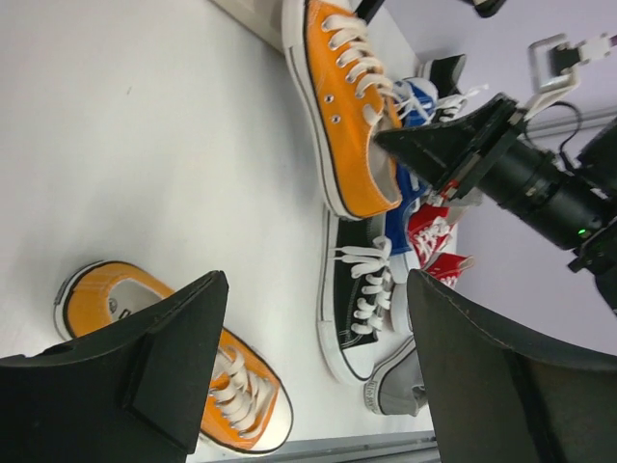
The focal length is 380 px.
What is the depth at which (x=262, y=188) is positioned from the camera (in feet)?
1.360

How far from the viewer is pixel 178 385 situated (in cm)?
10.0

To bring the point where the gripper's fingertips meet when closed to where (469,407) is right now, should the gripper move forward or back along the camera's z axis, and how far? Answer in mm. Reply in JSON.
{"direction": "back", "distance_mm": 60}

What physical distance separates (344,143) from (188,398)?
0.284m

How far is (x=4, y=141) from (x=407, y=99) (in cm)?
44.7

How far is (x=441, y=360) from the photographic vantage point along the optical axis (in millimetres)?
109

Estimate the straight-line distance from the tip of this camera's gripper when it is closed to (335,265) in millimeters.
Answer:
318

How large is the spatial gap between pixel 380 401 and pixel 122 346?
1.682 ft

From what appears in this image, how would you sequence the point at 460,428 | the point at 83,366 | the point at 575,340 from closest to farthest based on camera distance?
the point at 83,366
the point at 460,428
the point at 575,340

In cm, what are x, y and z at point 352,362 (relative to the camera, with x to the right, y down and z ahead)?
(4.8, 15.9, 46.1)

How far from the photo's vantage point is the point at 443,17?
2.198ft

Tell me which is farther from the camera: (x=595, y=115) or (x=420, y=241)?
(x=595, y=115)

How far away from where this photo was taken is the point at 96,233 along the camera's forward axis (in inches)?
11.09

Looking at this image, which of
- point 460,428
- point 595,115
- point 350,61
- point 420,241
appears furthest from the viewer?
point 595,115

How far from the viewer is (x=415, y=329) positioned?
13.7 cm

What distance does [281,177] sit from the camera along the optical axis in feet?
1.435

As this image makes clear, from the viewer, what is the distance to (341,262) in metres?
0.464

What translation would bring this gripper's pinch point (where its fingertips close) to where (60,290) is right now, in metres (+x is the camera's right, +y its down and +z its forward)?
(-0.176, 0.021, 0.108)

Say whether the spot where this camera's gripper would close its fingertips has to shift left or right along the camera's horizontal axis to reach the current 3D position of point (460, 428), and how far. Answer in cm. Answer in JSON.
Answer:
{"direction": "right", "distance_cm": 3.6}

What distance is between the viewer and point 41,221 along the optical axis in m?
0.255

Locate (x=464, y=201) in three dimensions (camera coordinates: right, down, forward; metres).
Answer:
(0.233, -0.048, 0.580)

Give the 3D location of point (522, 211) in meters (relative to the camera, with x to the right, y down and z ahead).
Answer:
(0.188, -0.018, 0.337)

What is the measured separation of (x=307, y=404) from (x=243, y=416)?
0.166 m

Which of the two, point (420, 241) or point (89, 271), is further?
point (420, 241)

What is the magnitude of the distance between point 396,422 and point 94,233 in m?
0.542

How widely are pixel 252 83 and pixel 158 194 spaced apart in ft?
0.563

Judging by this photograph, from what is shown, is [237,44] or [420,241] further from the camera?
[420,241]
